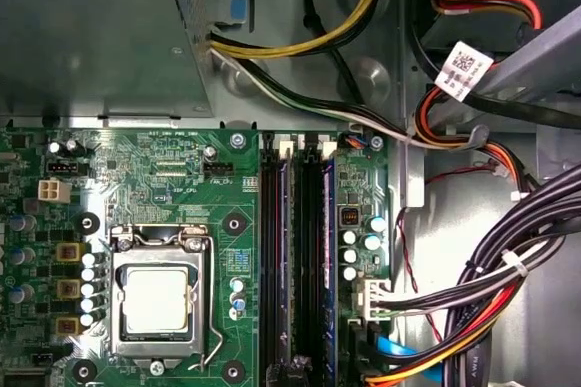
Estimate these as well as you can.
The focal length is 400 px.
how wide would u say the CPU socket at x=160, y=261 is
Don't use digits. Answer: five centimetres
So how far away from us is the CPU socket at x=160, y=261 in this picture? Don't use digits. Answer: twenty centimetres
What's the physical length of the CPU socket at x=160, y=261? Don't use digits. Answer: seven centimetres
